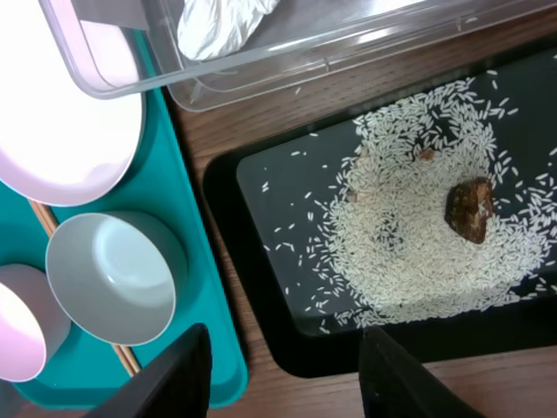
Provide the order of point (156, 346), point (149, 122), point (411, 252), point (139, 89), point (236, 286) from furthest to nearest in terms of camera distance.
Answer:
point (156, 346) → point (236, 286) → point (149, 122) → point (411, 252) → point (139, 89)

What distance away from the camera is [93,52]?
0.204 metres

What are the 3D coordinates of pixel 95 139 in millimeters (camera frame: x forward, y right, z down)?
(317, -154, -58)

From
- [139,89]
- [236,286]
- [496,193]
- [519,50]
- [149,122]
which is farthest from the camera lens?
[236,286]

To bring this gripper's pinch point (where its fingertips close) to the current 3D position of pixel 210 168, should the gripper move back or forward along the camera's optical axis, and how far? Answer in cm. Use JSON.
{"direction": "forward", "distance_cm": 18.4}

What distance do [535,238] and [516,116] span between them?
0.086m

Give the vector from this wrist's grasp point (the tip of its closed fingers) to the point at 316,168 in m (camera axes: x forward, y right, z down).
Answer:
(0.187, 0.027, -0.064)

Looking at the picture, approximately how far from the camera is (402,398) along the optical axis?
0.064 metres

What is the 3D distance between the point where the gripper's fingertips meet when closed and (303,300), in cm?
23.0

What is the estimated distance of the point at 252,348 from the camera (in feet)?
1.160

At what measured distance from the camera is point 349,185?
27.9 cm

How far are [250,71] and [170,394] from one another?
24.0 cm

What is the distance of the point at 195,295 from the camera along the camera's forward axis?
13.71 inches

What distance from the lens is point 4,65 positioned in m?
0.316

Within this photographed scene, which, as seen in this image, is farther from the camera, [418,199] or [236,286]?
[236,286]

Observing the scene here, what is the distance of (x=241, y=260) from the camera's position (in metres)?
0.296

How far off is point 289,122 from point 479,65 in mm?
130

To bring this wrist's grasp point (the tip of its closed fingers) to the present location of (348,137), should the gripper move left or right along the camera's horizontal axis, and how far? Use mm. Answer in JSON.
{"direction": "right", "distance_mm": 49}

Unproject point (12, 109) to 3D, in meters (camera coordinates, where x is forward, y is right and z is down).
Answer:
(0.326, -0.231, -0.086)

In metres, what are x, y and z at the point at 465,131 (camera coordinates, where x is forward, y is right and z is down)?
(0.248, 0.125, -0.051)

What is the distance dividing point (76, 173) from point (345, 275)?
0.247m

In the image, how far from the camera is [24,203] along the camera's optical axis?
0.365 m

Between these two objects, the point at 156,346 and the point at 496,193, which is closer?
the point at 496,193

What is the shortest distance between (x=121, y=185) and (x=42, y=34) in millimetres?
134

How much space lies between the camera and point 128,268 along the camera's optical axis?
13.90 inches

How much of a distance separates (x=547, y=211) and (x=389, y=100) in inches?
5.14

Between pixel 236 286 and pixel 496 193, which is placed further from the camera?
pixel 236 286
